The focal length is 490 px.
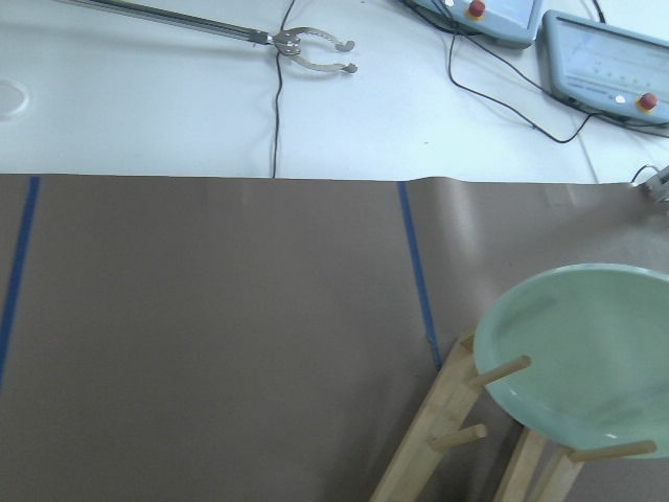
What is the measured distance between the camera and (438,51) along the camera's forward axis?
2.835 ft

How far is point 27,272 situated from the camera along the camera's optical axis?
17.65 inches

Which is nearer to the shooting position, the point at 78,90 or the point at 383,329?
the point at 383,329

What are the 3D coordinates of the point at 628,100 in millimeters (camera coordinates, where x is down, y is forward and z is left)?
(-277, 878, -532)

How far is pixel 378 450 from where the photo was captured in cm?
45.0

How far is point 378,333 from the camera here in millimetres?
499

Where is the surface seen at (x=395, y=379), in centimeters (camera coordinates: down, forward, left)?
(12.4, 48.3, -6.0)

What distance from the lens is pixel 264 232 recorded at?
521 millimetres

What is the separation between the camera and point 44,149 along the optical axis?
60.7 cm

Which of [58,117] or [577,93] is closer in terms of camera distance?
[58,117]

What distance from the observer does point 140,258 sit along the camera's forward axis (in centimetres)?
47.8

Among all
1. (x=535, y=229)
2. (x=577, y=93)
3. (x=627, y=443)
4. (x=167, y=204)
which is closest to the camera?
(x=627, y=443)

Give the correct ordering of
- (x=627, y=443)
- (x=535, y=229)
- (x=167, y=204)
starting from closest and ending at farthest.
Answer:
(x=627, y=443) → (x=167, y=204) → (x=535, y=229)

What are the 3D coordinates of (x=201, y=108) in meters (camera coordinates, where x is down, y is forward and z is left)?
(-0.206, 0.689, 0.190)

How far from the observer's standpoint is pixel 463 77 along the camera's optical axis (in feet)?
2.788

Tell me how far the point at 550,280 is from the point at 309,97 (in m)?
0.509

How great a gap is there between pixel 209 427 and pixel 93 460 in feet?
0.307

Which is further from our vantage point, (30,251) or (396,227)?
(396,227)

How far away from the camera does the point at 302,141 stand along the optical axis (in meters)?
0.711

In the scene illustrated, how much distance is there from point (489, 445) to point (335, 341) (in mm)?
181

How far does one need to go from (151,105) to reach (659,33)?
3.461 ft

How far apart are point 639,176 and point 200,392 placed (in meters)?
0.806
